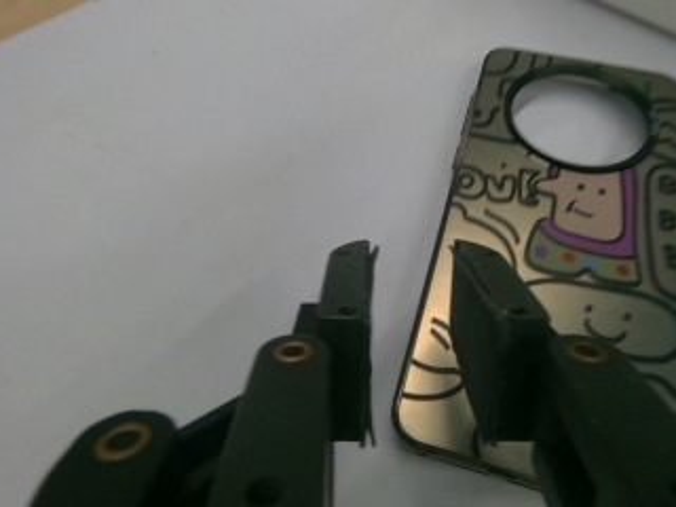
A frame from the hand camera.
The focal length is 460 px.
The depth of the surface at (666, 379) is 11.9 cm.
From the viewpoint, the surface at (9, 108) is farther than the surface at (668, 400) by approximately 9.3 cm.
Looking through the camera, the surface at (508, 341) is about 7.3 cm away.
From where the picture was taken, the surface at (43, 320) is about 15.5 cm away.
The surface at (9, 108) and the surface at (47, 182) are 5.3 cm apart.
